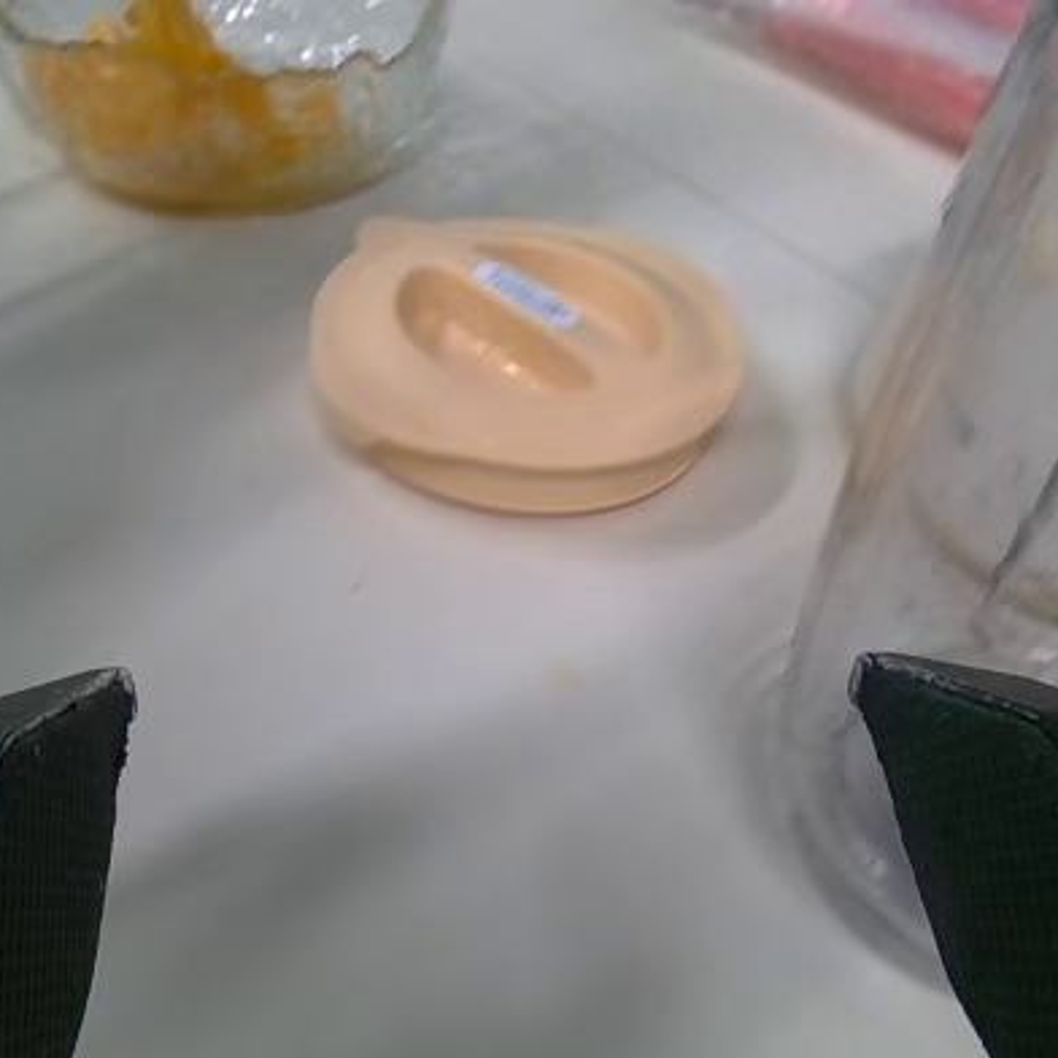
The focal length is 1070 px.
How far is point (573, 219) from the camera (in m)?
0.417
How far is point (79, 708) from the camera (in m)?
0.091
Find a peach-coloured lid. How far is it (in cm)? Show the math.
Location: (524, 365)
Edge pixels: (311, 367), (743, 367)
Apparent size = 743 - 311 = 432 px
Real size ≈ 13.0 cm
Distance = focal length × real size / apparent size = 1070 × 13.0 / 432 = 32.2 cm
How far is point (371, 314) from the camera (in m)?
0.326
